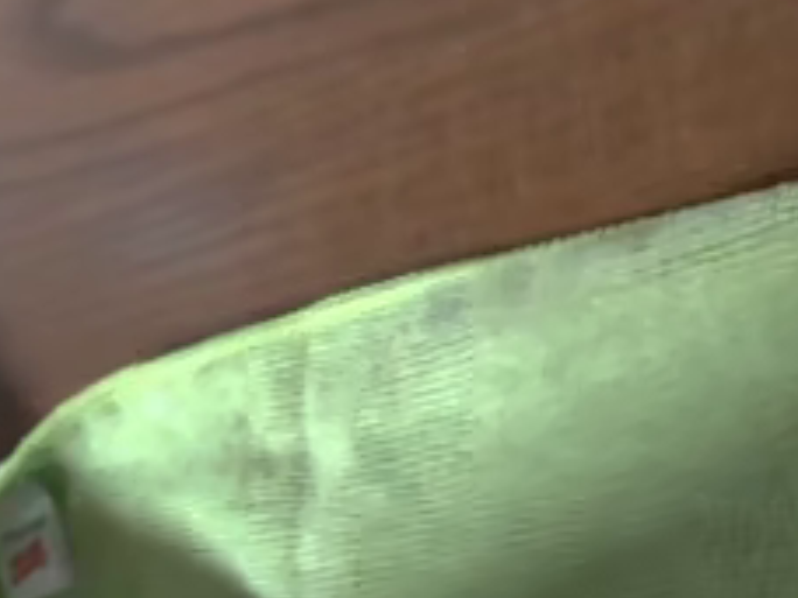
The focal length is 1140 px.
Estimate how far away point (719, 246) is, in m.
0.174
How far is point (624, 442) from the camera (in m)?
0.194
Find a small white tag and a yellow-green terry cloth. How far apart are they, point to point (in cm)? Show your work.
Small white tag: pixel (26, 529), depth ≈ 28.9 cm
Yellow-green terry cloth: pixel (649, 526), depth ≈ 19.3 cm
Gap across the image ≈ 14.3 cm
Depth gap = 28.9 − 19.3 = 9.6 cm
Distance = √(gap across the image² + depth gap²) = √(14.3² + 9.6²) = 17.2 cm
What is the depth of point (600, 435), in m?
0.196
